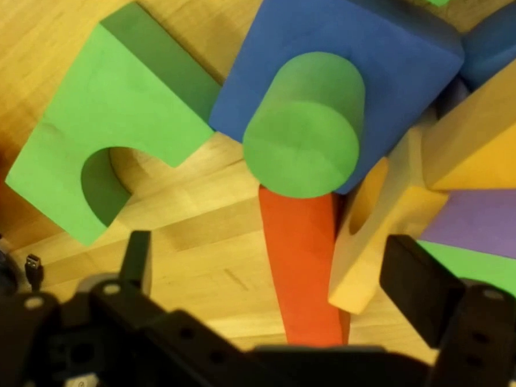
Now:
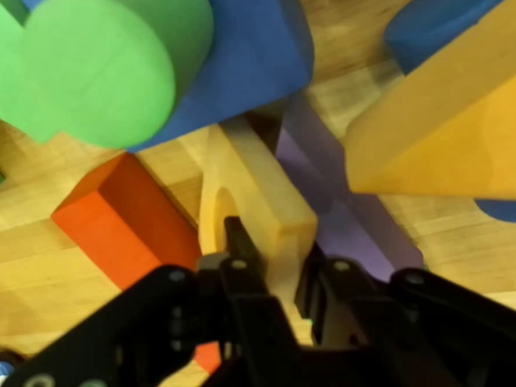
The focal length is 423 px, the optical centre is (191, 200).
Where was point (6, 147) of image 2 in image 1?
[132, 170]
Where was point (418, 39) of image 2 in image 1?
[482, 66]
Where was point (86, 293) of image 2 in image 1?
[197, 288]
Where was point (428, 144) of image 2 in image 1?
[492, 151]
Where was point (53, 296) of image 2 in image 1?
[167, 292]
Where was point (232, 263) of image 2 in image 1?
on the gripper
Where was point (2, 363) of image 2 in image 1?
hidden
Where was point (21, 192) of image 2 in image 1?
[143, 206]
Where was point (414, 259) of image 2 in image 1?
hidden
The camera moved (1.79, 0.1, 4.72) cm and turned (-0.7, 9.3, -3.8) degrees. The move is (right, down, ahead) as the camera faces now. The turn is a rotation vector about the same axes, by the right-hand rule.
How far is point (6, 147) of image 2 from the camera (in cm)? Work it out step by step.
In image 1: (132, 170)
Lens distortion: small
Corrected for the turn = (132, 170) rotated by (0.7, -9.3, 3.8) degrees = (62, 157)
Shift in x = 62 − 6 = 56 px
Pixels from centre = 62 − 191 = -129 px
Depth = (focal length × move right − pixels from centre × move ahead) / shift = (423 × 1.79 − (-129) × 4.72) / 56 = (757.17 − (-608.88)) / 56 = 1366.05 / 56 = 24.4 cm
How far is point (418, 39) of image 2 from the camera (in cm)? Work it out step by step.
In image 1: (482, 66)
Lens distortion: small
Corrected for the turn = (482, 66) rotated by (0.7, -9.3, 3.8) degrees = (398, 89)
Shift in y = 89 − 39 = 50 px
Pixels from centre = 89 − 200 = -111 px
Depth = (focal length × move down − pixels from centre × move ahead) / shift = (423 × 0.1 − (-111) × 4.72) / 50 = (42.3 − (-523.92)) / 50 = 566.22 / 50 = 11.3 cm
